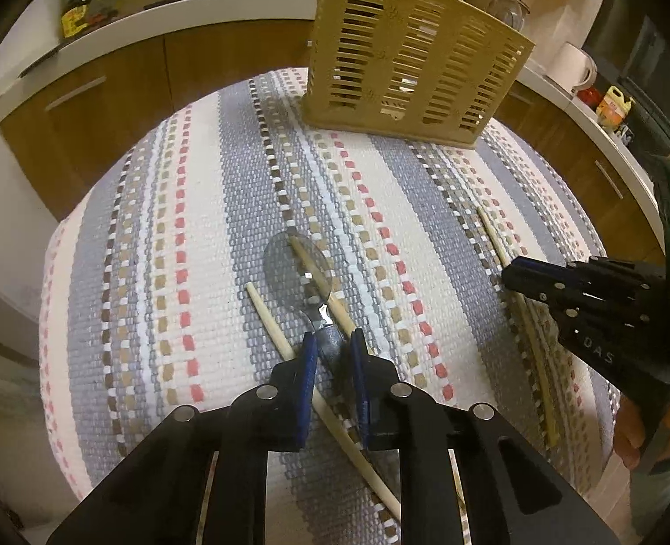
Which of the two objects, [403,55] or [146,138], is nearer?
[403,55]

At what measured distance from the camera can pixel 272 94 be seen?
0.231m

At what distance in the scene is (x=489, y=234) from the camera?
18.7 centimetres

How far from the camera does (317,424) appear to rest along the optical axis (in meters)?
0.114

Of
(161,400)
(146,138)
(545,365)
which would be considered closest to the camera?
(161,400)

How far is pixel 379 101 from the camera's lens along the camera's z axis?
0.189 metres

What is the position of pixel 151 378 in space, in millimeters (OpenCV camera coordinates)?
(-94, 54, 107)

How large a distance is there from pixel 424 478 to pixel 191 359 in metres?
0.116

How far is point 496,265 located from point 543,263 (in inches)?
1.48

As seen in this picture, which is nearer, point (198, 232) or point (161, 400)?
point (161, 400)

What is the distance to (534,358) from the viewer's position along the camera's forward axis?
146 millimetres

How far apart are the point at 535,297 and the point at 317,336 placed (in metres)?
0.139

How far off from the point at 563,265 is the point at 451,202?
5.50 inches

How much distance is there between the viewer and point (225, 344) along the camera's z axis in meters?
0.123

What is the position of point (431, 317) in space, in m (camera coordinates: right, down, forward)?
(0.056, 0.026, 0.148)

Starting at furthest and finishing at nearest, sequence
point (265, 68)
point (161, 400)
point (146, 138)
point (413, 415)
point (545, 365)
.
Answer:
point (265, 68), point (146, 138), point (545, 365), point (161, 400), point (413, 415)

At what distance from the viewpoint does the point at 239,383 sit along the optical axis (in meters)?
0.116

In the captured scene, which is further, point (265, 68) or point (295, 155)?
point (265, 68)

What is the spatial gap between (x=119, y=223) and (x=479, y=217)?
0.893 ft

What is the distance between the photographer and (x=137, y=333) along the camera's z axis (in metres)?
0.115

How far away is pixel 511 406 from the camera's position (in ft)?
0.422

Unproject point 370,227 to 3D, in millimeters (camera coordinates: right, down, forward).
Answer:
(22, -28, 169)

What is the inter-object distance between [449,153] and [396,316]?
0.592 feet
